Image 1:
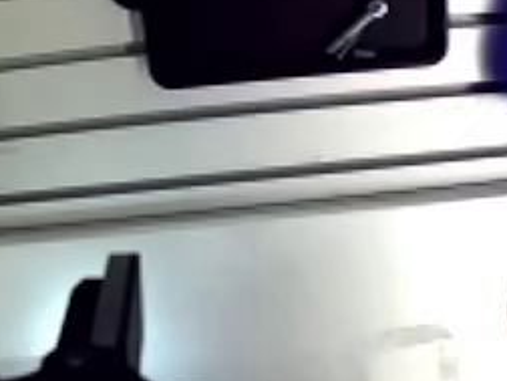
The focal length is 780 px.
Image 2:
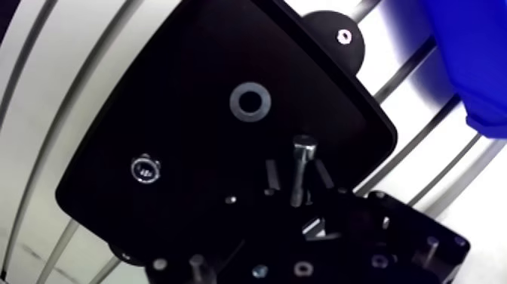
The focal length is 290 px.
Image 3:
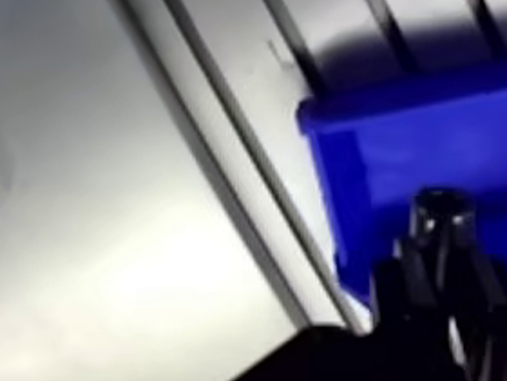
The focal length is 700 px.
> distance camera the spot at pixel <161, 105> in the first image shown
52.4 centimetres.
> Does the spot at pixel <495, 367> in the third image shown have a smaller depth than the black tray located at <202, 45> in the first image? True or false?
True.
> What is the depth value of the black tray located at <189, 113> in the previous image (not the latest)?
16.4 centimetres.
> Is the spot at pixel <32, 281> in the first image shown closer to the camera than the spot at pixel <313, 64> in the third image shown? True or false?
False.
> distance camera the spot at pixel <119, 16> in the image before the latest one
14.9 centimetres.
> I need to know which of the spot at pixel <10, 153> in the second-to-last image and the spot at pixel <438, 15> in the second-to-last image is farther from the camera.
The spot at pixel <10, 153> in the second-to-last image.
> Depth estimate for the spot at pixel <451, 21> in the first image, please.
51.8 centimetres.
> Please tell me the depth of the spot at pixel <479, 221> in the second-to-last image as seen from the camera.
21.6 centimetres.
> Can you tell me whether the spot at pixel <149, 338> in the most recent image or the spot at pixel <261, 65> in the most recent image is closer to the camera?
The spot at pixel <261, 65> in the most recent image.
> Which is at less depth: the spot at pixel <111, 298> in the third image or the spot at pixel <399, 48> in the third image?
The spot at pixel <399, 48> in the third image.
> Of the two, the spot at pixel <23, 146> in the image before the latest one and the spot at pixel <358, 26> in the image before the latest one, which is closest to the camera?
The spot at pixel <358, 26> in the image before the latest one.
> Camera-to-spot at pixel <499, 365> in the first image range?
62.8 centimetres.
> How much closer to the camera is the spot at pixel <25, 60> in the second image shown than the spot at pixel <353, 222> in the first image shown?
40.7 centimetres.
